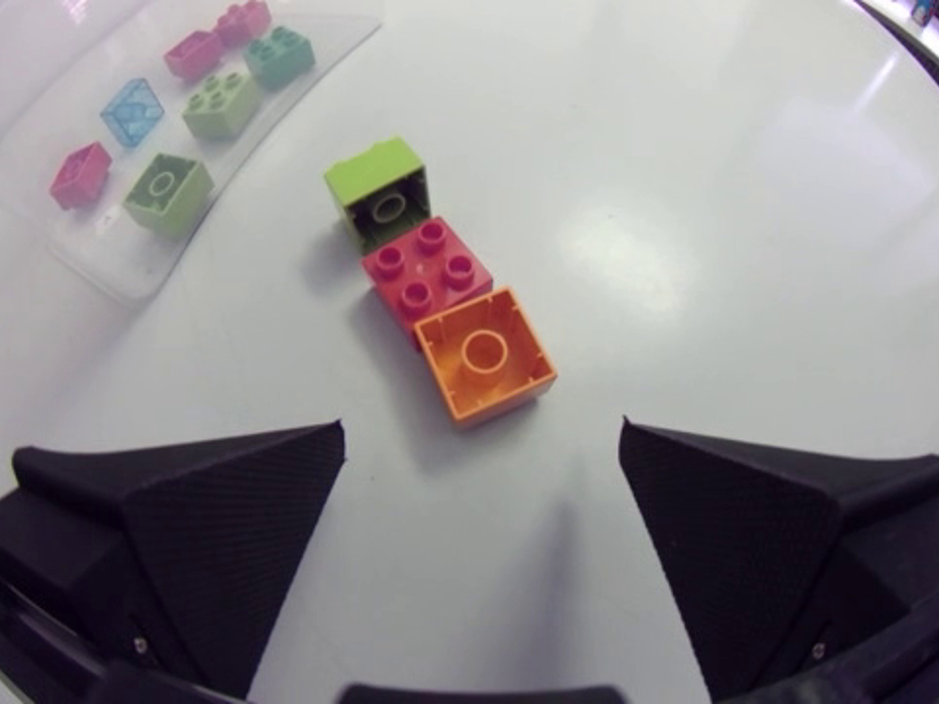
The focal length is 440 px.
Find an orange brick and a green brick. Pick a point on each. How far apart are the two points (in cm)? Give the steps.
Orange brick: pixel (488, 360), depth: about 13.3 cm
Green brick: pixel (167, 202), depth: about 15.3 cm
Offset across the image: about 15.2 cm
Depth offset = 15.3 - 13.3 = 2.0 cm
Total distance = sqrt(offset across the image^2 + depth offset^2) = sqrt(15.2^2 + 2.0^2) = 15.3 cm
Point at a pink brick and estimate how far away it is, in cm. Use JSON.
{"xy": [192, 57], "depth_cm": 20.8}
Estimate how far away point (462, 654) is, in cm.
10.9
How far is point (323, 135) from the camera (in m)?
0.193
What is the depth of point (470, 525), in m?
0.127
